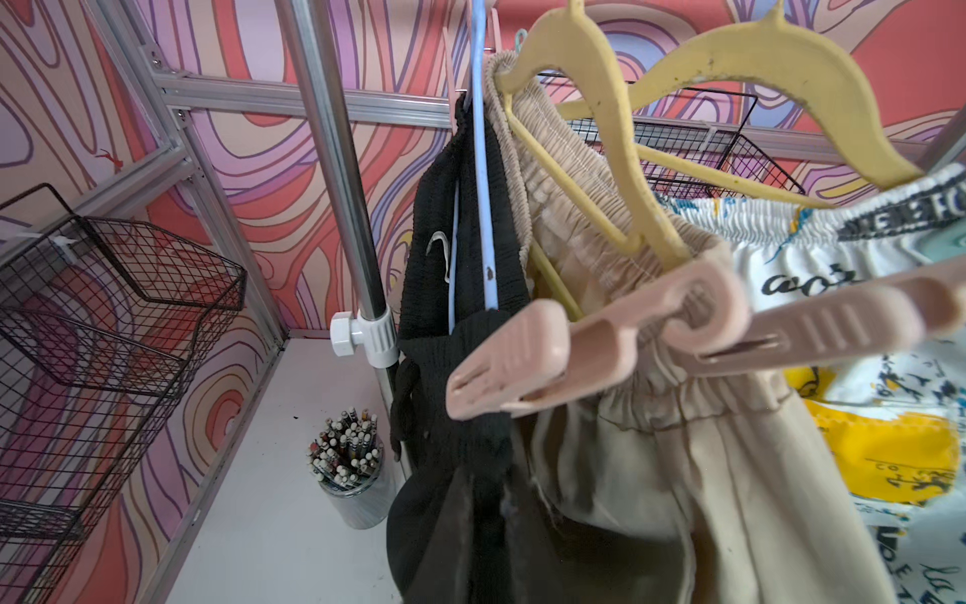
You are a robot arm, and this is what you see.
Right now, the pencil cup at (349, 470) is 14.8 in from the gripper tips.
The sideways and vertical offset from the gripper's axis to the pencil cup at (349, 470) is 6.4 in left and 10.5 in down.
